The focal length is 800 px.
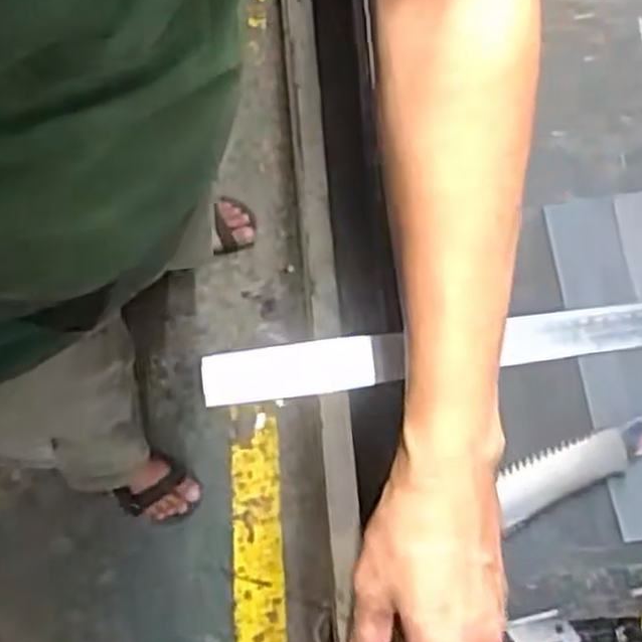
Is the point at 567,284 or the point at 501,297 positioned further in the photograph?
the point at 567,284

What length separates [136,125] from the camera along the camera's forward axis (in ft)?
1.095

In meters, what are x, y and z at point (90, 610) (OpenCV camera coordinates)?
(-0.371, 0.453, 1.320)

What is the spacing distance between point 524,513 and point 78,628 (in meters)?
1.004

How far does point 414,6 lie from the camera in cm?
36.2

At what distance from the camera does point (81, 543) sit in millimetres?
1341

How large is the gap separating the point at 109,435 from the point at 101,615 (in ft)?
2.124

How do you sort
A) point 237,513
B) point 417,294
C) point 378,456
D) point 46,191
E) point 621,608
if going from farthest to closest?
point 237,513 > point 378,456 > point 621,608 > point 417,294 > point 46,191

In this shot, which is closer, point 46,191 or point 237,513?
point 46,191

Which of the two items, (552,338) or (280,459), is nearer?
(552,338)

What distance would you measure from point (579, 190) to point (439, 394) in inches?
9.67

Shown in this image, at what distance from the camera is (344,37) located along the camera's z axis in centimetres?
124.7

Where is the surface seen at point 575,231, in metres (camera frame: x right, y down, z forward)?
(0.176, -0.064, 0.566)

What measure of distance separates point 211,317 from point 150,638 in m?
0.521

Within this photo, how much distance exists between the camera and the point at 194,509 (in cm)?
133.3

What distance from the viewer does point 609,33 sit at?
0.603 meters

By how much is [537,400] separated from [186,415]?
0.953 metres

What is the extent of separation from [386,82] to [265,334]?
1044 millimetres

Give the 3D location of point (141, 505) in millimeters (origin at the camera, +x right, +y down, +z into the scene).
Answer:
(-288, 287, 1297)

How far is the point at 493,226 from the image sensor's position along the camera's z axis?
0.388 m

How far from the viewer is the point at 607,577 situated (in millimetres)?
522

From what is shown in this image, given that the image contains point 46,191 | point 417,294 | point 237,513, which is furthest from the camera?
point 237,513

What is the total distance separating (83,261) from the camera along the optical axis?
39.9cm
